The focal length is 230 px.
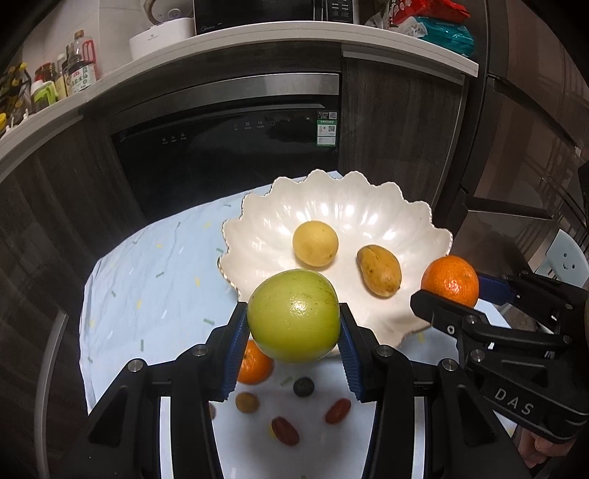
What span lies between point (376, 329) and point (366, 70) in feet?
1.562

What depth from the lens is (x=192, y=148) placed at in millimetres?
469

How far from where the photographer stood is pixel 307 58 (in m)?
0.329

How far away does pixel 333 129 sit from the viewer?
447 millimetres

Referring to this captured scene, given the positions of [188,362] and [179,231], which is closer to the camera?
[188,362]

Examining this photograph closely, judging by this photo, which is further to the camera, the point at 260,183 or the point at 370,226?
the point at 260,183

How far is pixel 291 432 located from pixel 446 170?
2.218 feet

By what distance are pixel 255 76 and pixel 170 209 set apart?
1.454ft

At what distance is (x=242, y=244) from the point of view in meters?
0.278

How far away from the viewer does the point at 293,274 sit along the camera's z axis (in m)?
0.105

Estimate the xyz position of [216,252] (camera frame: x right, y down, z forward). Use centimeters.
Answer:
(-11.3, 0.3, 32.4)

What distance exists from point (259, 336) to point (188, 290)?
0.225 metres

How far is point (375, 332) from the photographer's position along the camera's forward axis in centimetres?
21.6

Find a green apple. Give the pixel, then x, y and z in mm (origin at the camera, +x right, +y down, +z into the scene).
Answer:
(293, 316), at (1, 27, 90)

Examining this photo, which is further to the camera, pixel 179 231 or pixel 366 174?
pixel 366 174

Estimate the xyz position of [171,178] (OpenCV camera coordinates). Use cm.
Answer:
(-32.4, -19.4, 52.5)

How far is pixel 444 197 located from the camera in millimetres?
550

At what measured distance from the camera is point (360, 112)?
41.4cm
